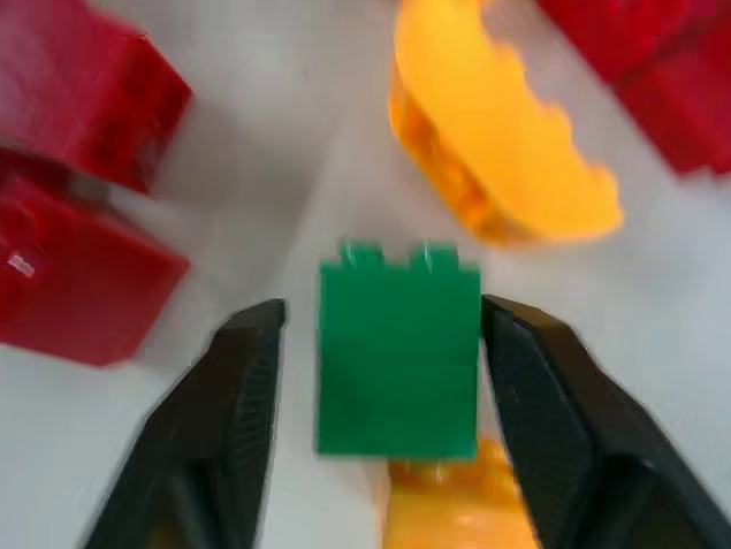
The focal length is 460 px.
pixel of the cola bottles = not found
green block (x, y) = (396,349)
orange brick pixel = (499,153)
